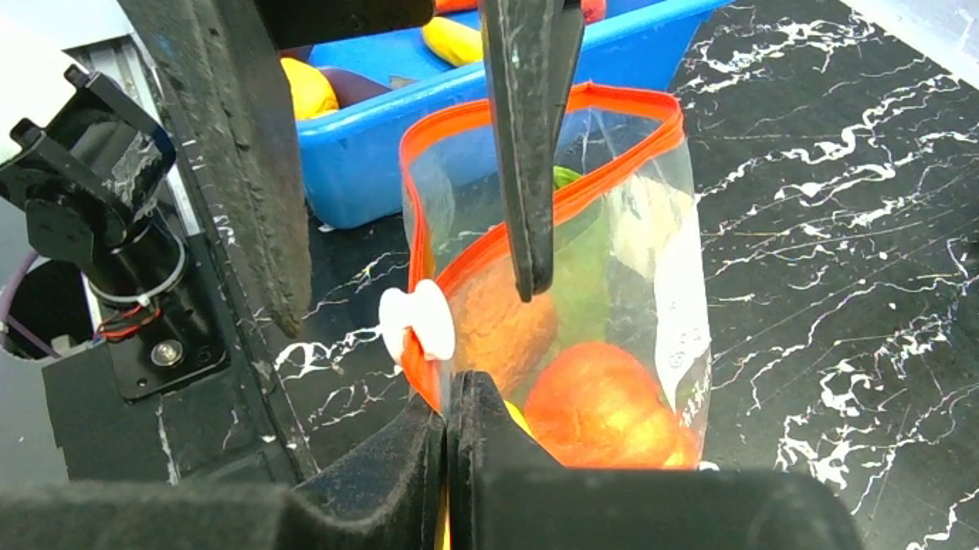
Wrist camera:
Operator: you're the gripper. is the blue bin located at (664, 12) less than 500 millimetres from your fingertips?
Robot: yep
